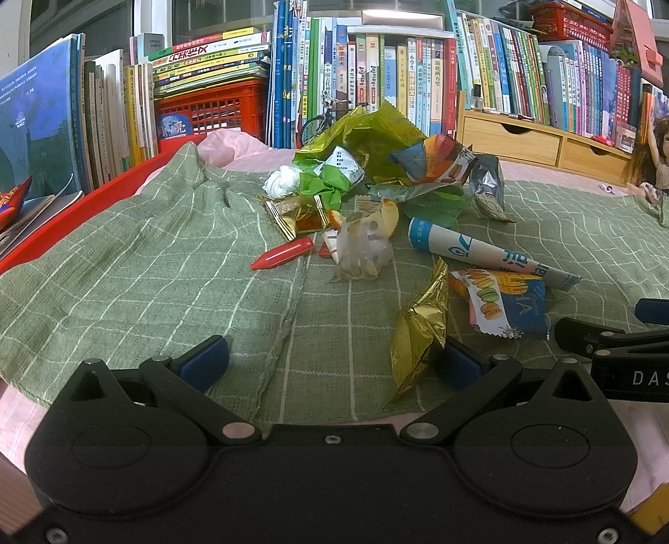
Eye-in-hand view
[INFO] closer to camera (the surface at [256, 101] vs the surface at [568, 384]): The surface at [568, 384].
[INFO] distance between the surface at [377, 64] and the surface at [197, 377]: 22.9 inches.
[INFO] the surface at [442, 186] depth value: 9.0 inches.
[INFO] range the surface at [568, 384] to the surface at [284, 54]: 23.0 inches.
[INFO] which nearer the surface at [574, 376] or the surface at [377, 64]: The surface at [574, 376].
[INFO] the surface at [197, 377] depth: 4.3 inches.
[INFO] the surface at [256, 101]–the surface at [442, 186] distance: 16.2 inches.
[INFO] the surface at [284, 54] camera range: 17.7 inches.
